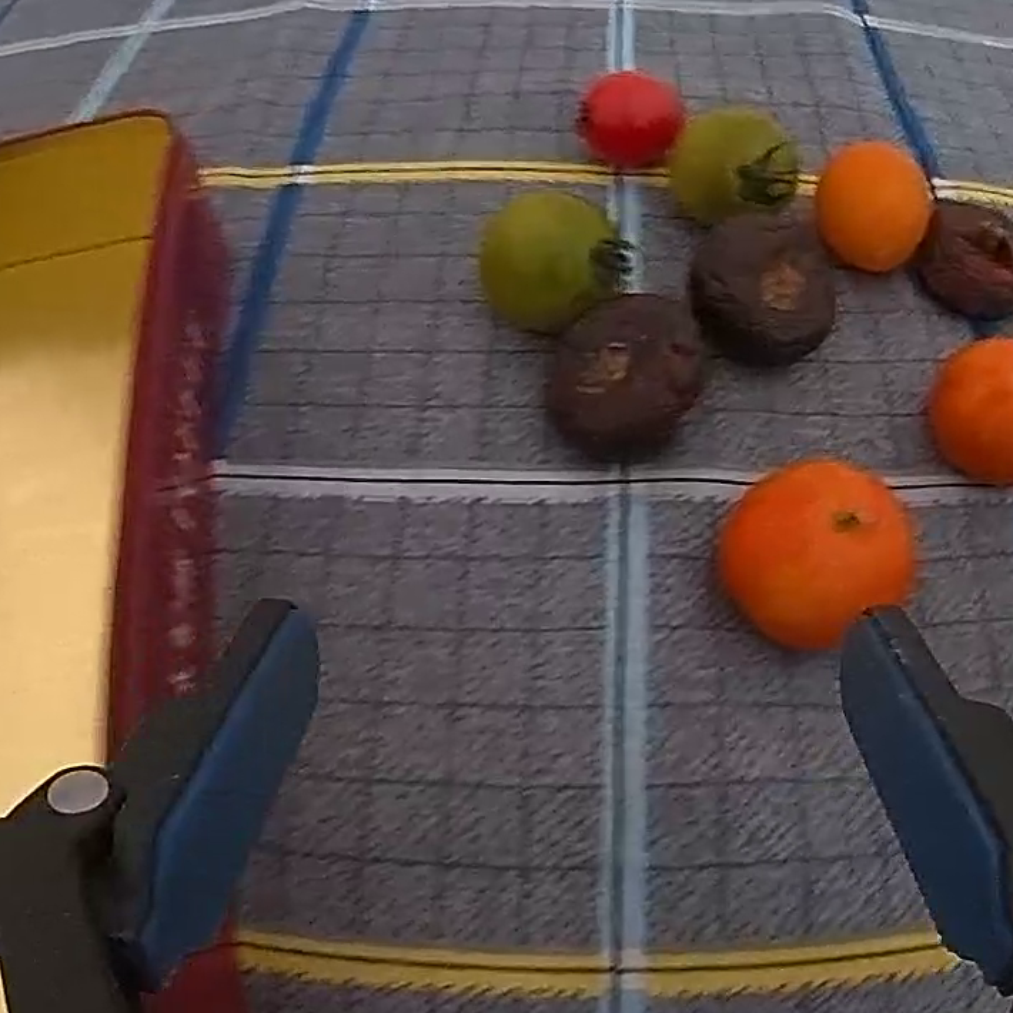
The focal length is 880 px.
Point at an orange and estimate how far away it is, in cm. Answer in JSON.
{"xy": [813, 545], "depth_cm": 16.2}
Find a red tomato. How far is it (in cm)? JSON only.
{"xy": [631, 113], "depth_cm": 25.0}
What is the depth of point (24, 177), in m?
0.215
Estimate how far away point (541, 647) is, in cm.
17.9
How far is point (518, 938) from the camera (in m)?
0.143
